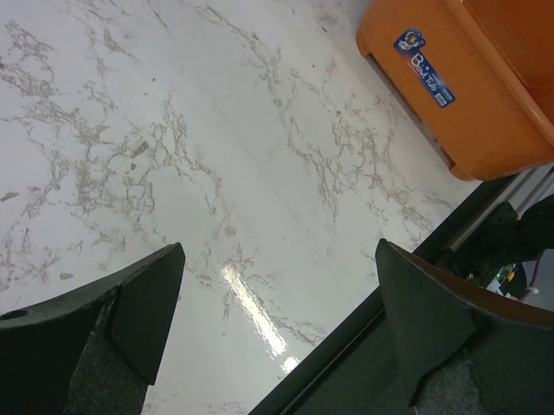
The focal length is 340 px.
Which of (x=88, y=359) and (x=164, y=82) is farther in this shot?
(x=164, y=82)

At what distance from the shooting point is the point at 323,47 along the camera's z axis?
0.525m

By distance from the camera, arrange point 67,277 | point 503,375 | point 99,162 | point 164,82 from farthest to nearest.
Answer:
point 164,82 → point 99,162 → point 67,277 → point 503,375

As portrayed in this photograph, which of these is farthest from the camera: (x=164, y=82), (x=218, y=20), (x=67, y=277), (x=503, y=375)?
(x=218, y=20)

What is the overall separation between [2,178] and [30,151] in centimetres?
3.5

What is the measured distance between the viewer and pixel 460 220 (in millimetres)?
548

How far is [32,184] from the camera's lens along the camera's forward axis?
0.324m

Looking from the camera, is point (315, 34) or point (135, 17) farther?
point (315, 34)

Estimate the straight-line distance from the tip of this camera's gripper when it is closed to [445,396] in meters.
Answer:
0.082

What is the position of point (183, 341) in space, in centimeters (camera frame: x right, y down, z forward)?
(-10.0, 13.4, 34.0)

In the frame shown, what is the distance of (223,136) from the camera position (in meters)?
0.418

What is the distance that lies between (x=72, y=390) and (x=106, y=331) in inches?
0.61

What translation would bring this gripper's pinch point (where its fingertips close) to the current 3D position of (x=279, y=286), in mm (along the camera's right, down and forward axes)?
(-2, 72, 246)

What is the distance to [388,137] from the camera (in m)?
0.528

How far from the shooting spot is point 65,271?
31.6 cm

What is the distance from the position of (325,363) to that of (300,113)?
324mm

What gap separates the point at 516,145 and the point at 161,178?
18.09 inches

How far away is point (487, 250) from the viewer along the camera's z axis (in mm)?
521

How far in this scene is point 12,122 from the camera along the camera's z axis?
33.1cm

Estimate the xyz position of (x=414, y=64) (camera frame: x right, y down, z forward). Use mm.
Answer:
(192, -210, 489)

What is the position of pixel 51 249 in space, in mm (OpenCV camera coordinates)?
(-217, 38, 316)

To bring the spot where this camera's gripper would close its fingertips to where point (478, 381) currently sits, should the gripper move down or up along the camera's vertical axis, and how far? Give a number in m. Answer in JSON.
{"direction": "down", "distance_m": 0.019}

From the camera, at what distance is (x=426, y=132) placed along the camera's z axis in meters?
0.568

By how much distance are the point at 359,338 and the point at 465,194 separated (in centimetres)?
31.6

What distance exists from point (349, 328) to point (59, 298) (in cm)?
38.1

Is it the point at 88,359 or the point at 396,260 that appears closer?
the point at 88,359

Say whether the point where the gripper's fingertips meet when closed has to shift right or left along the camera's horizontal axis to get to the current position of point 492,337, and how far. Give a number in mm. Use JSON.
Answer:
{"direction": "right", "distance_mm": 45}
